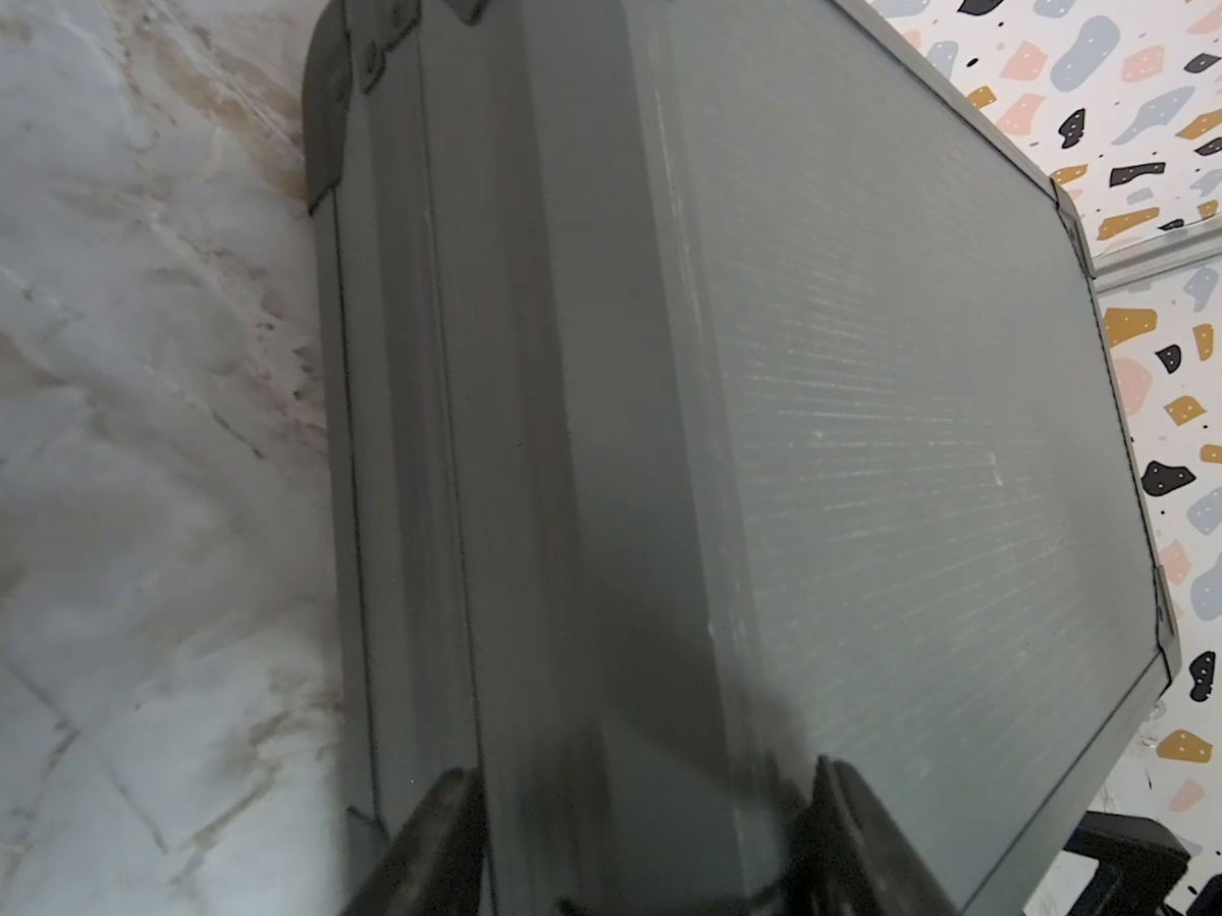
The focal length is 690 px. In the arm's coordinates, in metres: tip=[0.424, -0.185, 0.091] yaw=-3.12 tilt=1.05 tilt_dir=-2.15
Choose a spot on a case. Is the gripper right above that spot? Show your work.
Case: pixel (845, 309)
Going straight down, the gripper lands at: (649, 802)
Offset right in the picture ~ 0.035 m
Offset up in the picture ~ 0.076 m
Picture right, in the arm's axes = (cos(yaw), sin(yaw)) = (cos(-3.12), sin(-3.12)) = (-1.000, -0.022)
Picture up, in the arm's axes = (-sin(yaw), cos(yaw)) = (0.022, -1.000)
Move = offset right * picture right + offset up * picture up = 0.035 * (-1.000, -0.022) + 0.076 * (0.022, -1.000) = (-0.033, -0.077) m
Target = tip + move = (0.424, -0.185) + (-0.033, -0.077) = (0.391, -0.262) m
Distance to move = sqrt((-0.033)**2 + (-0.077)**2) = 0.084 m
Lined up (within 0.02 m)? 0.084 >= 0.02, so no
